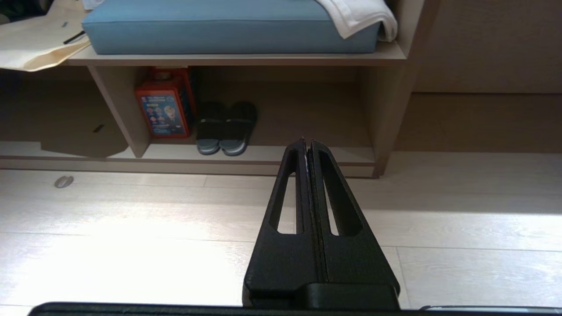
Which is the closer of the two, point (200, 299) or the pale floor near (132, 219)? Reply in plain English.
Of point (200, 299) and the pale floor near (132, 219), the shallower in depth is point (200, 299).
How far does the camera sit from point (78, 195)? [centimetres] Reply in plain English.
In camera coordinates, point (78, 195) has a depth of 94.0 centimetres.
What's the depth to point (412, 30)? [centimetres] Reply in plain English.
From the viewpoint of this photo, point (412, 30) is 64.1 centimetres away.
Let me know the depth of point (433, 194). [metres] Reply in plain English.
The distance from the camera to point (433, 194) is 0.906 metres.
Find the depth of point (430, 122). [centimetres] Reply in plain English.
From where the picture was taken, point (430, 122) is about 113.4 centimetres away.
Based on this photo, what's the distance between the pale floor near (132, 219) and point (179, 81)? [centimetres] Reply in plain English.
The estimated distance from point (179, 81) to the pale floor near (132, 219) is 46.5 centimetres.
